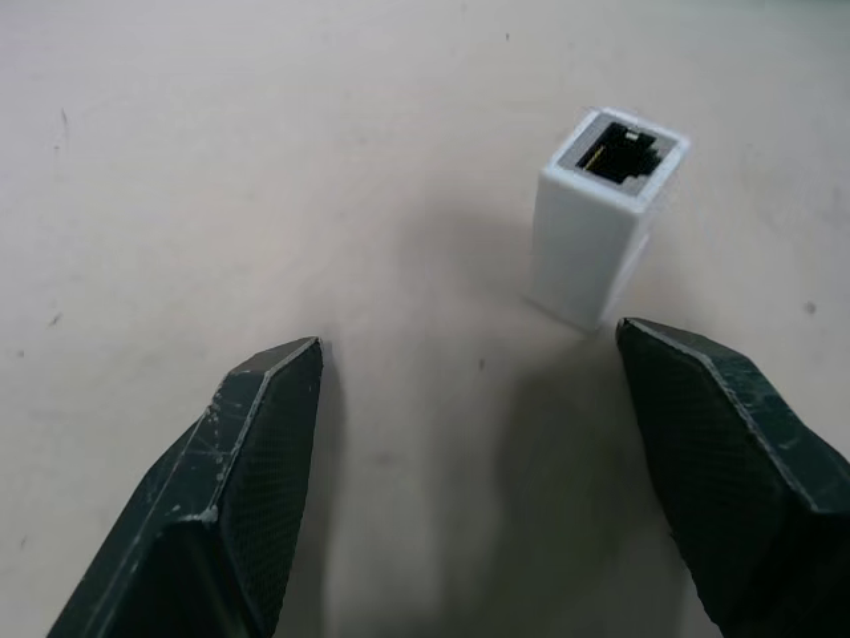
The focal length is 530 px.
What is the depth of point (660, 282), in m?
0.109
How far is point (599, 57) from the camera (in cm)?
14.8
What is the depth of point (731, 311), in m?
0.106
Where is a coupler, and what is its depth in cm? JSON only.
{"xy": [603, 221], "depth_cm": 8.3}
